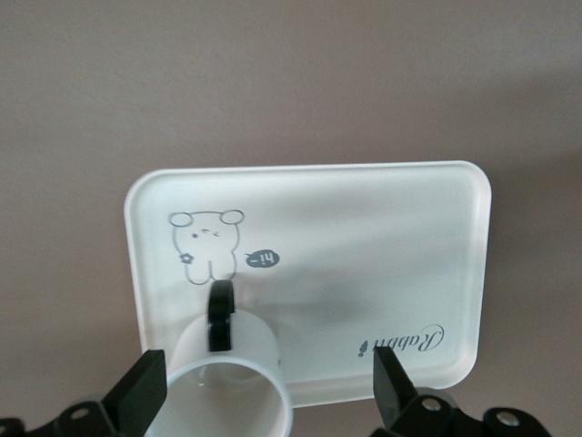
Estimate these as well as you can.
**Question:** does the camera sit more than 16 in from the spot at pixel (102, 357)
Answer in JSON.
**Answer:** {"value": false}

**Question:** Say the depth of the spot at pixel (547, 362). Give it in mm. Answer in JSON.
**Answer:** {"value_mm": 372}

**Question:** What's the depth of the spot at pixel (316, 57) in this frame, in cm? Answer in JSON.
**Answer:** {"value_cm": 28.0}

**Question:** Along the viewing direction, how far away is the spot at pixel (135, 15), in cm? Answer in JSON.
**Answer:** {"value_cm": 25.7}

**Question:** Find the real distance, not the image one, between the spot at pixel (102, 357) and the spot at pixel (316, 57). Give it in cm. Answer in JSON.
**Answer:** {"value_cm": 31.0}

